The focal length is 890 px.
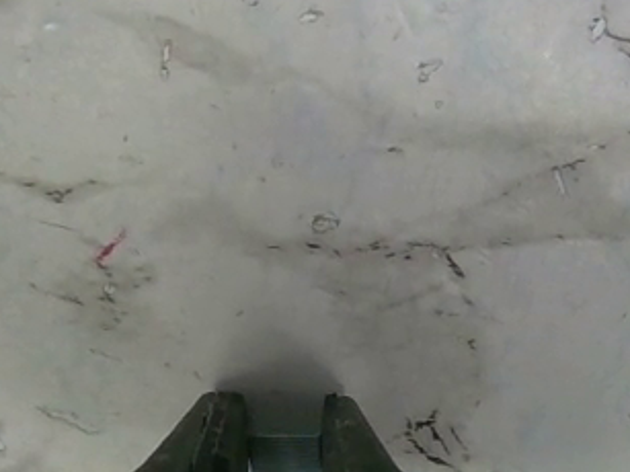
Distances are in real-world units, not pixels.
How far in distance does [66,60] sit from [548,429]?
9.8 centimetres

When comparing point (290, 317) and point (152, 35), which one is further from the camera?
point (290, 317)

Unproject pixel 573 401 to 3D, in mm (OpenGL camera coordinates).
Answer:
(43, -28, -148)

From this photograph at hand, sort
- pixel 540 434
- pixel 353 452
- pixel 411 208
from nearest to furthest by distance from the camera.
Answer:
pixel 353 452
pixel 411 208
pixel 540 434

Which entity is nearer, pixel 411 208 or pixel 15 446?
pixel 411 208

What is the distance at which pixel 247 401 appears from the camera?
0.491 ft

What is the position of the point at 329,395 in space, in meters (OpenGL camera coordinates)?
(0.002, -0.026, -0.144)

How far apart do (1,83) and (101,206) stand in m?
0.022

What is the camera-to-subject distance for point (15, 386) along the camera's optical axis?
5.87 inches

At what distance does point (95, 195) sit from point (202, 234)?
0.017 metres

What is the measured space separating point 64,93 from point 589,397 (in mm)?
96

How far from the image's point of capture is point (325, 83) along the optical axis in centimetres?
12.2

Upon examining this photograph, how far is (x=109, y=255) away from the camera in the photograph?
136mm

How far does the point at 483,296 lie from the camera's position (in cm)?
13.8

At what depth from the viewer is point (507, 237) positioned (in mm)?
133

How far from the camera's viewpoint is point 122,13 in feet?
0.387

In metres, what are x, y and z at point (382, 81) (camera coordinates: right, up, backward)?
(0.009, 0.021, -0.122)

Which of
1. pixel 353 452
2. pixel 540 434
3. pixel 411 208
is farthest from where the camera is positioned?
pixel 540 434

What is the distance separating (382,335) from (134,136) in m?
0.050

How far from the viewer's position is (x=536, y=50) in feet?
0.391

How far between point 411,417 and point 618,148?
5.6 centimetres

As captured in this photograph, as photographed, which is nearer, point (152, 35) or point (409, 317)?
point (152, 35)

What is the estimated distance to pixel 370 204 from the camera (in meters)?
0.131
